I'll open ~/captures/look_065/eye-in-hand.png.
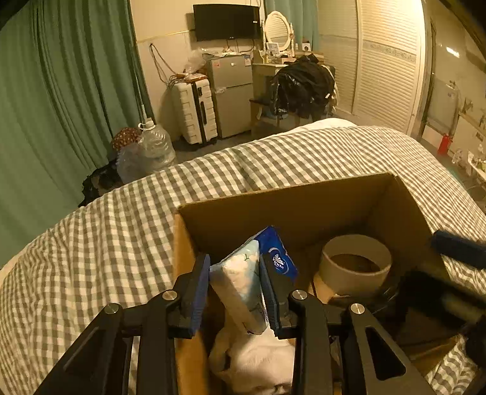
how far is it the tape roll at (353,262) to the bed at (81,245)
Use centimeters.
37.9cm
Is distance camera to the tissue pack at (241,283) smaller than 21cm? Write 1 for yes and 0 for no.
1
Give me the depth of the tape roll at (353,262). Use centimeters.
20.6cm
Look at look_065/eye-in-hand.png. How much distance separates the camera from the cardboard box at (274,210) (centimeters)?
16.2cm
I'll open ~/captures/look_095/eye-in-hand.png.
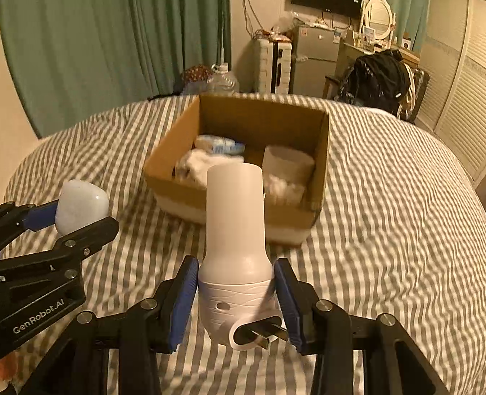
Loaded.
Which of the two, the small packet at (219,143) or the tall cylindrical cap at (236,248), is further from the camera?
The small packet
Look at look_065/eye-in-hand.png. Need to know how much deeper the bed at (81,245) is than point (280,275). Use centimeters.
12.1cm
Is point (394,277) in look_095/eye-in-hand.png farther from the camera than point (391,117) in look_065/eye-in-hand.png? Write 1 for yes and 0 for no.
0
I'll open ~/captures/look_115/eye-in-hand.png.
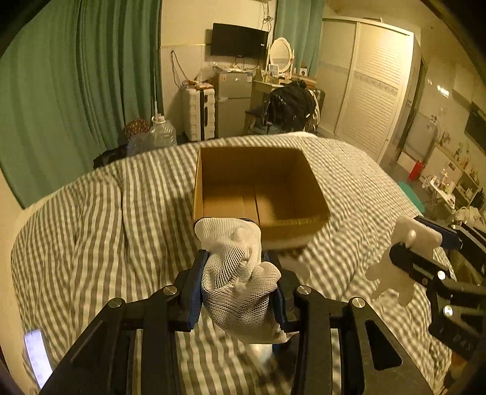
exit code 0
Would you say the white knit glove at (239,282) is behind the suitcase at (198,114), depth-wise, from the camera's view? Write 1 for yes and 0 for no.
0
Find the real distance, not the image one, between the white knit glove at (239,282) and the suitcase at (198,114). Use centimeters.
189.3cm
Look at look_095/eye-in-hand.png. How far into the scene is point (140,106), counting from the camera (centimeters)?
50.1cm
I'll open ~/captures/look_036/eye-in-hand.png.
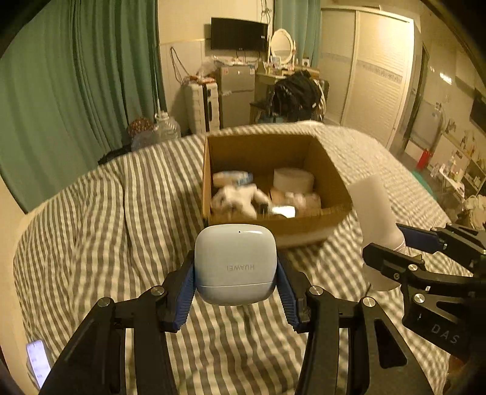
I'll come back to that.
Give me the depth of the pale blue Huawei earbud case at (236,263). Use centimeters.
9.4cm
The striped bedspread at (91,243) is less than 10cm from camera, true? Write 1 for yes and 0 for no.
0
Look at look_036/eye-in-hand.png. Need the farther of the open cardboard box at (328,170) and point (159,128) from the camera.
Point (159,128)
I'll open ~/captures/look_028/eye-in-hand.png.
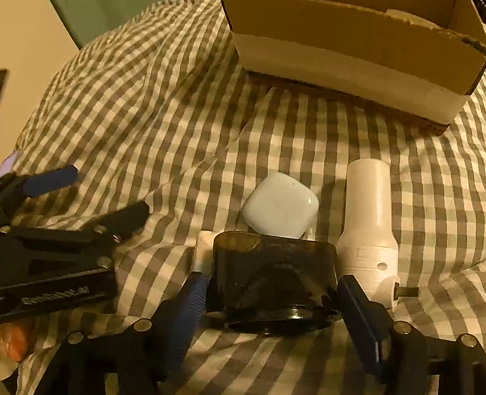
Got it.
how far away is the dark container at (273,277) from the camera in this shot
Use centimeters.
10.9cm
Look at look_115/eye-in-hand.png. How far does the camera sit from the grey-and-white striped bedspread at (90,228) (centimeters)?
26.2cm
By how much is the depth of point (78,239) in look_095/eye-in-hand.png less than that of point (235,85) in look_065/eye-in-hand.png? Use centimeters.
146.4cm
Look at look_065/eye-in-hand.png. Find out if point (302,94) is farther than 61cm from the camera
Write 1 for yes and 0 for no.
1
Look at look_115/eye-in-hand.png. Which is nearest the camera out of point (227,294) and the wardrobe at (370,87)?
Point (227,294)
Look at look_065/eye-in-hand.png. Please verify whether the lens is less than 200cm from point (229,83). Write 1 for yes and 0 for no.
1
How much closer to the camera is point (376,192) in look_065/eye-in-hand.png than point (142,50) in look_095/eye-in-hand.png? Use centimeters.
144.7cm
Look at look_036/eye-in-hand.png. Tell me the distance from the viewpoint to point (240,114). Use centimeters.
186.9cm
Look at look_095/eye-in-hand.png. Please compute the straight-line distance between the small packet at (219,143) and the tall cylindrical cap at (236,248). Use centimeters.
26.2cm
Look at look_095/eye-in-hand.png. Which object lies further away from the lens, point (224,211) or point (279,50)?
Point (279,50)
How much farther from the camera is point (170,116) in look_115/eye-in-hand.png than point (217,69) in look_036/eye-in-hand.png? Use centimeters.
42.2cm
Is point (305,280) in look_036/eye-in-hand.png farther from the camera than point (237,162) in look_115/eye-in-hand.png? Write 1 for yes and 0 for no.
0
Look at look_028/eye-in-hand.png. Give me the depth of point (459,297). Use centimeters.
9.3cm
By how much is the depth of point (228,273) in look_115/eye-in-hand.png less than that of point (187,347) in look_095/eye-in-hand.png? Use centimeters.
11.8cm
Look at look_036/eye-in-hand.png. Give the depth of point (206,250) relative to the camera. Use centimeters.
9.4cm
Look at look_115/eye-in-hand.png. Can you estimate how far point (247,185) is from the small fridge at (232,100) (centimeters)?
170.5cm
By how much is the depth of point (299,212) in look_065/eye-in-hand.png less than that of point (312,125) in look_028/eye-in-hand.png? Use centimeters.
3.5cm
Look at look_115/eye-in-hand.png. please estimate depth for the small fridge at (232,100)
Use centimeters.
175.5cm
